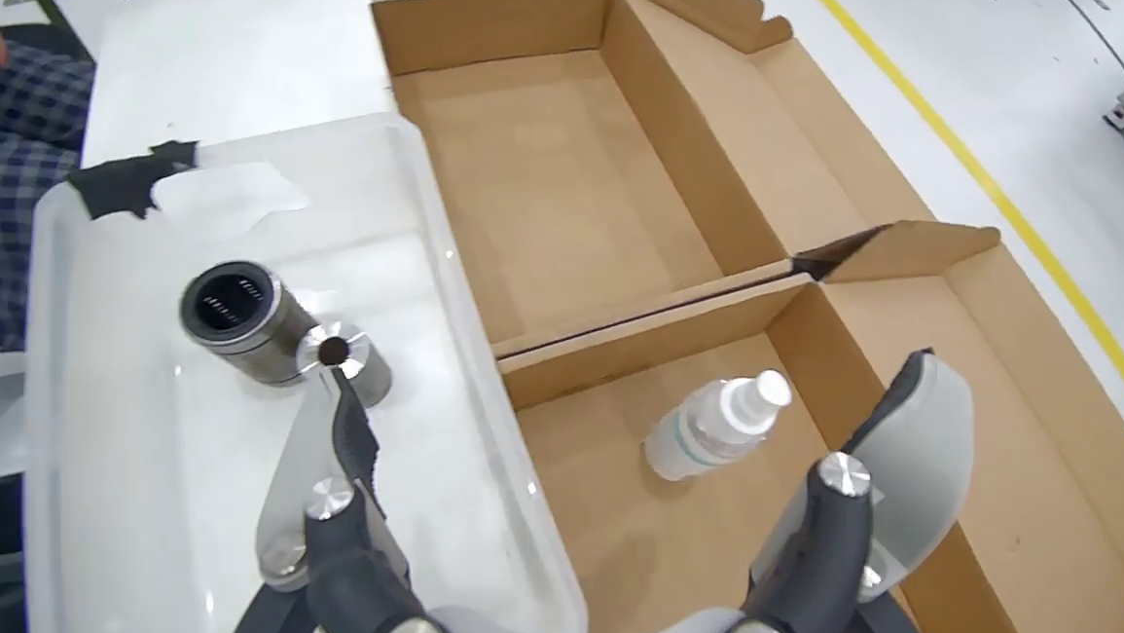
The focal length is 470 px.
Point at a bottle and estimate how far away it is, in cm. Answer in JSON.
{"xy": [720, 421], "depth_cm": 20.3}
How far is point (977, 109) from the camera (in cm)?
151.4
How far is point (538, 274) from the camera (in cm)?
34.2
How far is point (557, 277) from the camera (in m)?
0.343
